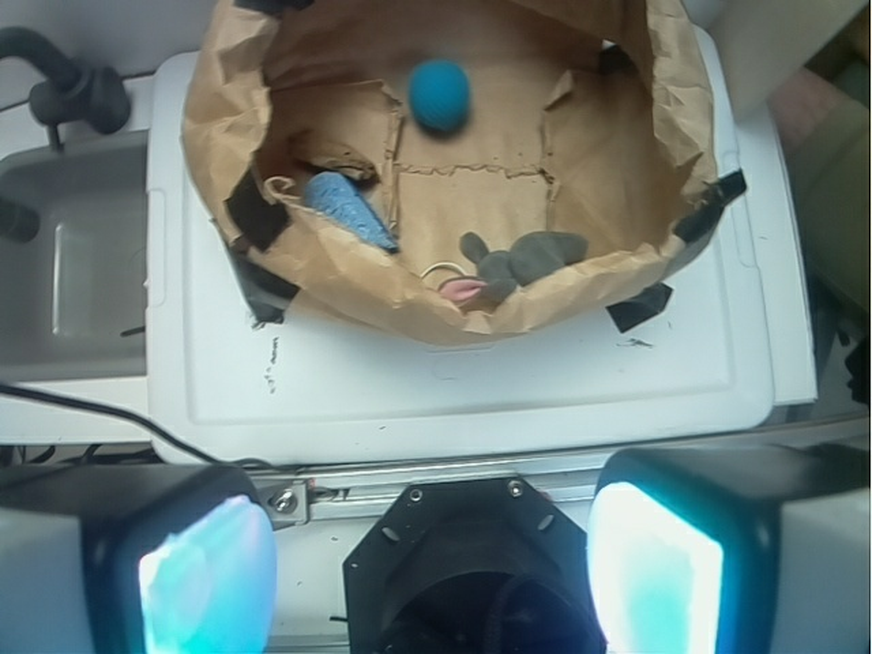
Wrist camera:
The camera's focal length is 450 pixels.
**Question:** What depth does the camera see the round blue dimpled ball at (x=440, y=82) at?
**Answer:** Roughly 0.28 m from the viewpoint.

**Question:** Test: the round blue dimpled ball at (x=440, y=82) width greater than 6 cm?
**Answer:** No.

